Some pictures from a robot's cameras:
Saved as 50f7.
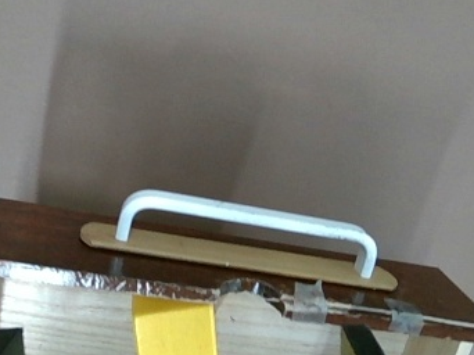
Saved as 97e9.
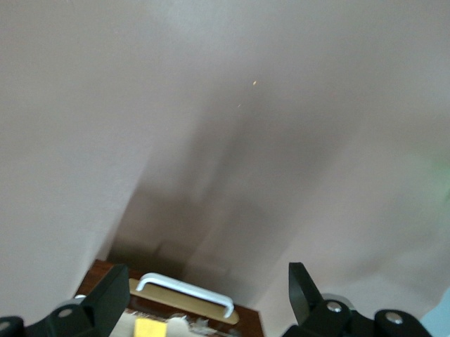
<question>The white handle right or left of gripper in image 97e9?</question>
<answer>left</answer>
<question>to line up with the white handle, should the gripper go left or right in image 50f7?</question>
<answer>left</answer>
